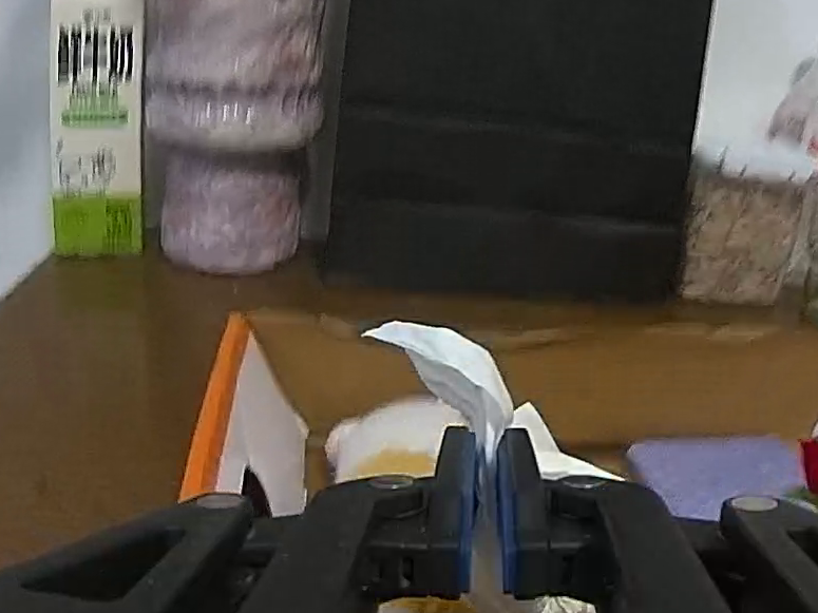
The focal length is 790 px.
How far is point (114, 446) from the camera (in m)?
0.344
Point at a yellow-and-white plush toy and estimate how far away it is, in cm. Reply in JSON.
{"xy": [388, 442], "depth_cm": 29.4}
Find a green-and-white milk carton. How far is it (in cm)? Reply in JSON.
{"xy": [98, 102], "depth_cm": 52.3}
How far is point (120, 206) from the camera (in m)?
0.554
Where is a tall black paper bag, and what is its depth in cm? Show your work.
Location: (528, 73)
Opposite edges: (343, 53), (700, 94)
Apparent size = √((700 - 343)² + (94 - 53)²) = 359 px
Actual size ≈ 25.1 cm
Distance = focal length · actual size / apparent size = 790 · 25.1 / 359 = 55.2 cm
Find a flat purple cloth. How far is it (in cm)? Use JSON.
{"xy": [716, 463], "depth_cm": 37.2}
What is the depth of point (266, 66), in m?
0.507
